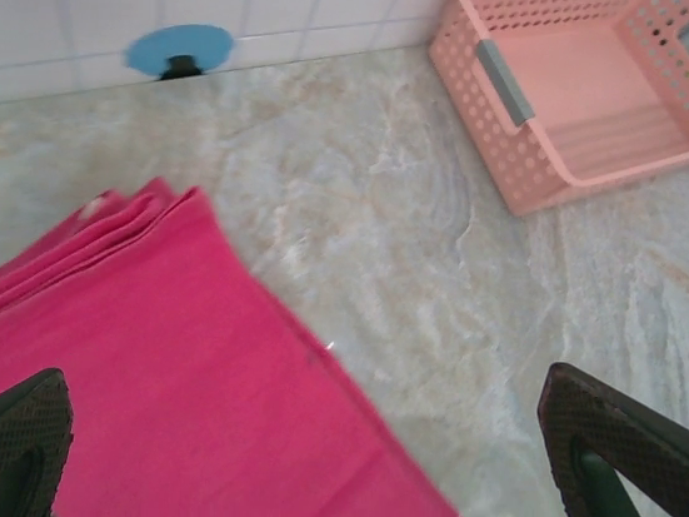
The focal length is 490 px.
In a straight line, how far is the magenta cloth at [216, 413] from the fingertips? Roughly is fine.
Answer: 26 cm.
